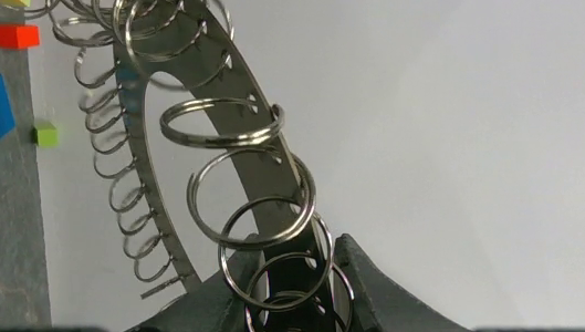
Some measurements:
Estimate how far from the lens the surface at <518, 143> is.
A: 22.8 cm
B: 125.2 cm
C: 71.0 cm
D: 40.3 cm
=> C
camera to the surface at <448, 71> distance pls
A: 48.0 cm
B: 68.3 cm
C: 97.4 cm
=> B
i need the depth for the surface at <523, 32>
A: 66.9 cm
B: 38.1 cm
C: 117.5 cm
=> A
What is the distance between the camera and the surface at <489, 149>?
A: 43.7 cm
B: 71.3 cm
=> B
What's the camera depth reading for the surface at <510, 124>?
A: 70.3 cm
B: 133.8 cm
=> A
